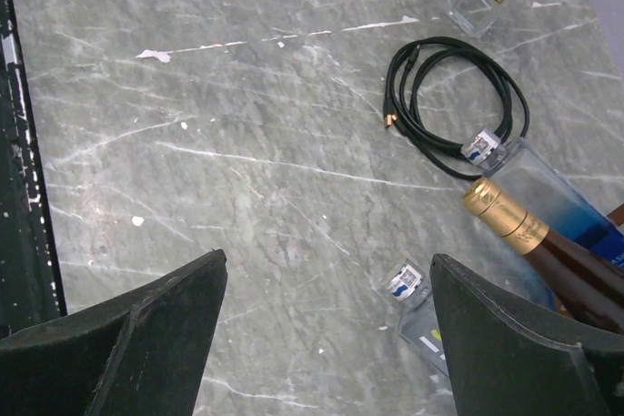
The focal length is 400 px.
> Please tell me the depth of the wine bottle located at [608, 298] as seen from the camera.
0.289 m
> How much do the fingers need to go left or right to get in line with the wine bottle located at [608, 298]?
0.203 m to the right
